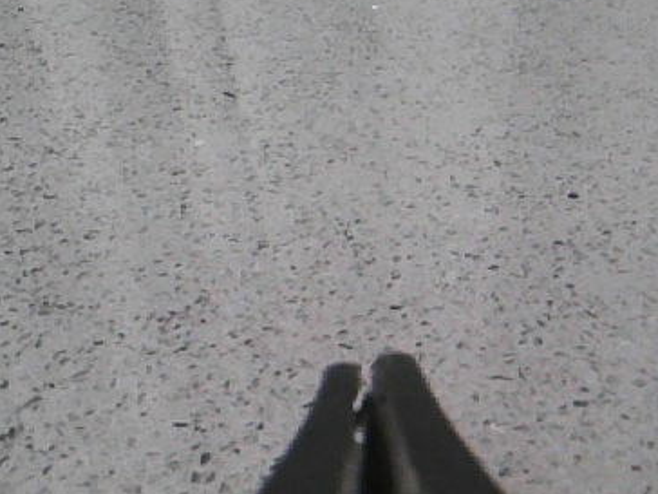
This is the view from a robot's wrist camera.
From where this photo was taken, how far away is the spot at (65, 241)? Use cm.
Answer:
Roughly 24.6 cm.
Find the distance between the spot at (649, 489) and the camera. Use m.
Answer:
Its depth is about 0.177 m.
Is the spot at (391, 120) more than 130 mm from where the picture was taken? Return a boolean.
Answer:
True
